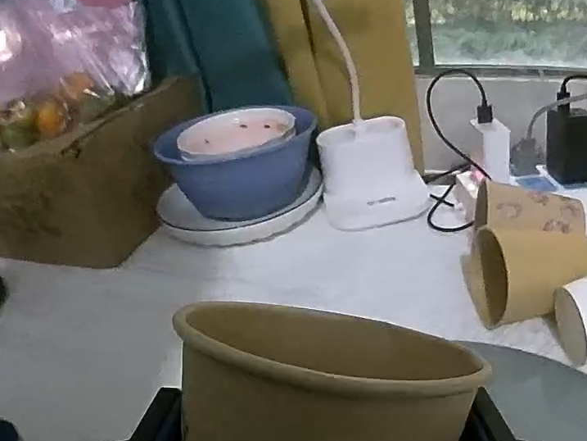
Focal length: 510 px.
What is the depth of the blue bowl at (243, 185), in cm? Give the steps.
Real size ≈ 12.9 cm
Edges: (173, 175), (308, 158)
Size in the image = √((308 - 173)² + (175 - 158)²) = 136 px
Distance = focal length × real size / size in the image = 510 × 12.9 / 136 = 48.4 cm
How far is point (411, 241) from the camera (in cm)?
44.9
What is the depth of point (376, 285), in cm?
40.1
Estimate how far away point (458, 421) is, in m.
0.091
